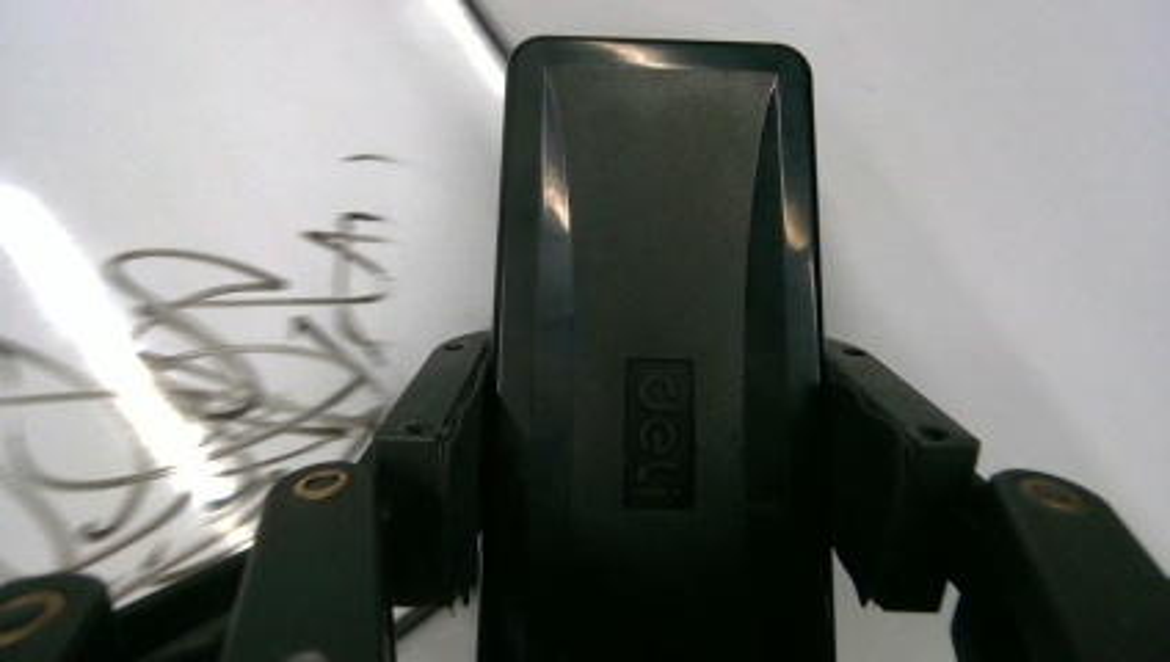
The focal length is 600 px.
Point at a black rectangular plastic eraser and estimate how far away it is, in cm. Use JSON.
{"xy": [655, 539], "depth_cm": 7.2}
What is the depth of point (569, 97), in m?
0.081
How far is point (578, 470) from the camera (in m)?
0.073
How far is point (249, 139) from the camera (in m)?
0.114
